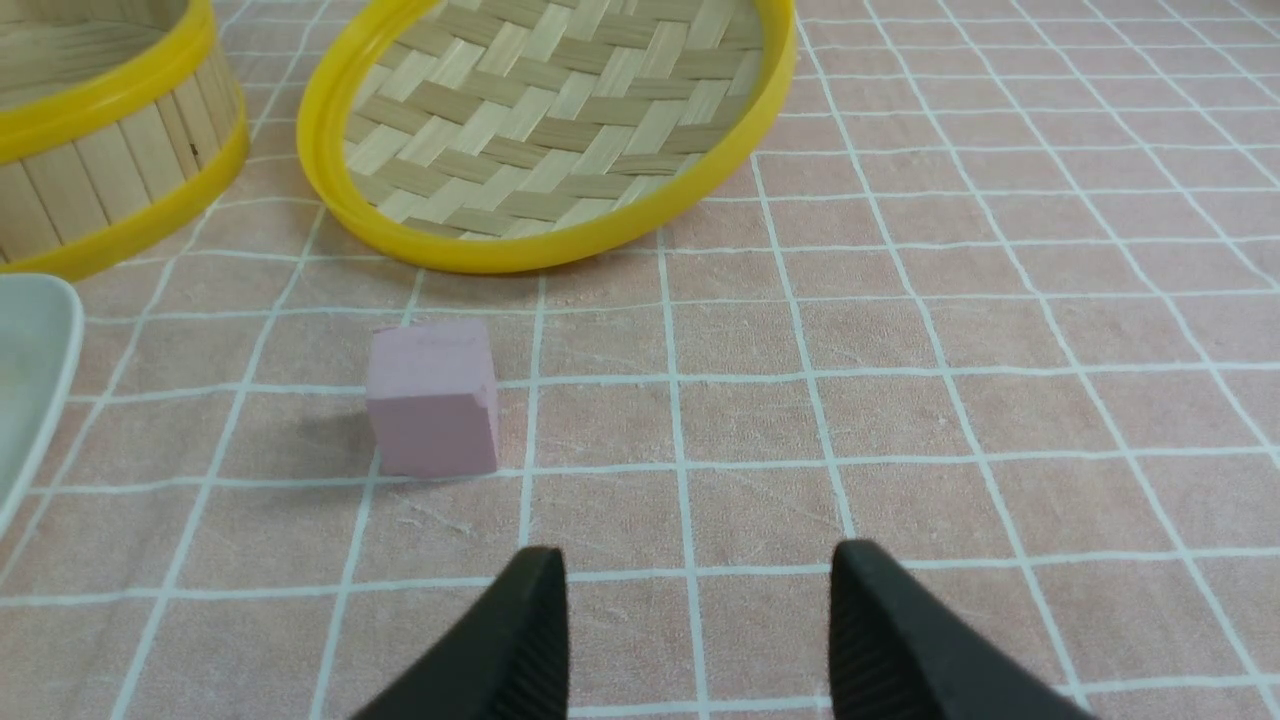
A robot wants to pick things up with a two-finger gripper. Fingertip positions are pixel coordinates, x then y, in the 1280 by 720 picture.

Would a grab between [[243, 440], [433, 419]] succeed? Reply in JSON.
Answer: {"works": false, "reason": "finger_hits_object"}

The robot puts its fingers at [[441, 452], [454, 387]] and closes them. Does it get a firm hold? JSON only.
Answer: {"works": false, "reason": "too_narrow"}

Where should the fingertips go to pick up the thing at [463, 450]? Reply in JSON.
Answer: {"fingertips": [[348, 428], [531, 411]]}

